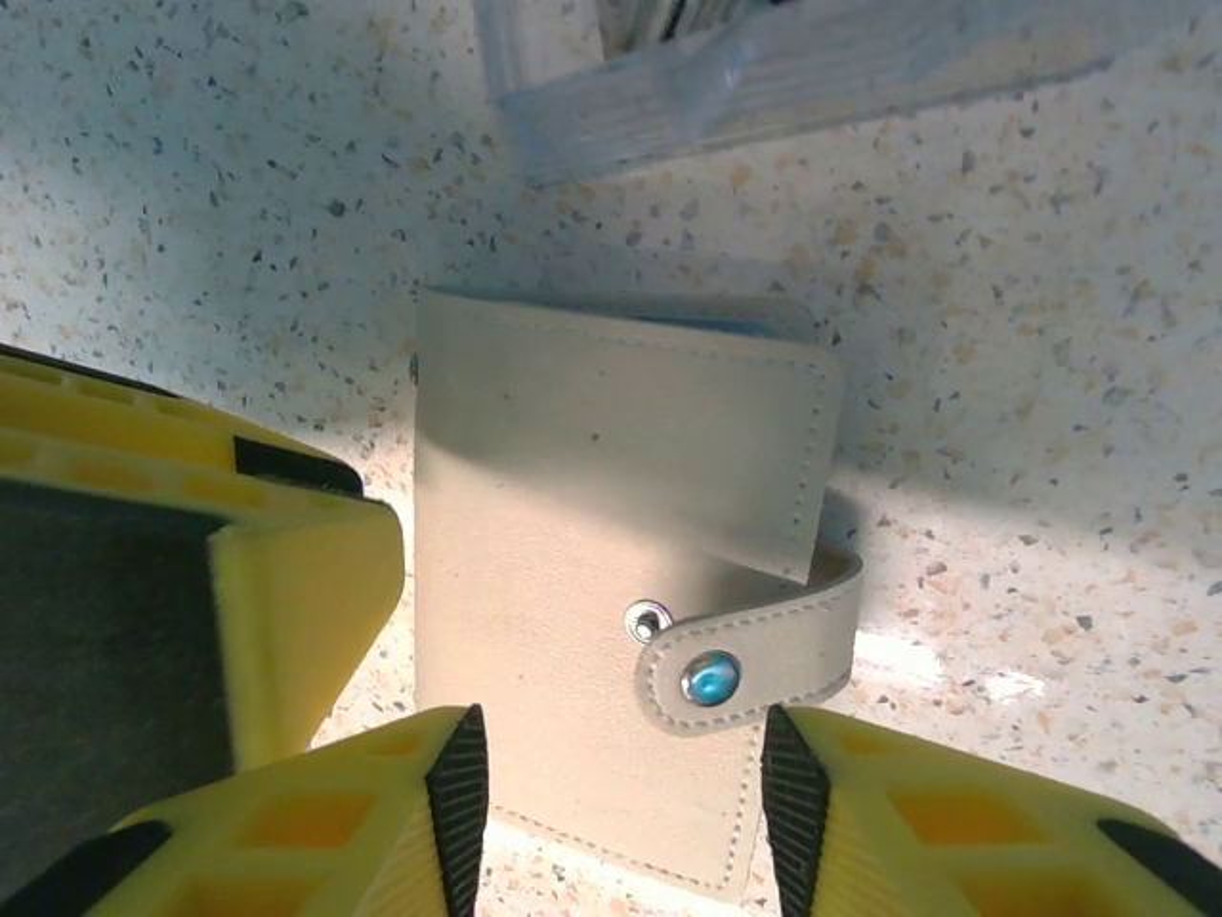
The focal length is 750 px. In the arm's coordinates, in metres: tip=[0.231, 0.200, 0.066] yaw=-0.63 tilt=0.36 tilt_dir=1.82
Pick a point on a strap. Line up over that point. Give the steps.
Strap: at (787, 648)
Spot straight below the gripper: (666, 656)
Error right in the picture ≈ 0.018 m
Error up in the picture ≈ -0.002 m
Picture right, in the arm's axes = (cos(yaw), sin(yaw)) = (cos(-0.63), sin(-0.63)) = (0.808, -0.589)
Picture up, in the arm's axes = (-sin(yaw), cos(yaw)) = (0.589, 0.808)
Move = error right × picture right + error up × picture up = 0.018 × (0.808, -0.589) + (-0.002) × (0.589, 0.808) = (0.013, -0.012) m
Goal = tip + move = (0.231, 0.200) + (0.013, -0.012) = (0.244, 0.188) m
Length of the move = √(0.013² + (-0.012)²) = 0.018 m
Lined up before moving (within 0.02 m)? 0.018 < 0.02, so yes
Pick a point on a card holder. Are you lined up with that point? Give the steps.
Card holder: at (625, 453)
Spot straight below the gripper: (666, 656)
Error right in the picture ≈ -0.011 m
Error up in the picture ≈ 0.028 m
Picture right, in the arm's axes = (cos(yaw), sin(yaw)) = (cos(-0.63), sin(-0.63)) = (0.808, -0.589)
Picture up, in the arm's axes = (-sin(yaw), cos(yaw)) = (0.589, 0.808)
Move = error right × picture right + error up × picture up = -0.011 × (0.808, -0.589) + 0.028 × (0.589, 0.808) = (0.008, 0.029) m
Goal = tip + move = (0.231, 0.200) + (0.008, 0.029) = (0.239, 0.229) m
Length of the move = √(0.008² + 0.029²) = 0.030 m
Lined up (within 0.02 m)? 0.030 ≥ 0.02, so no
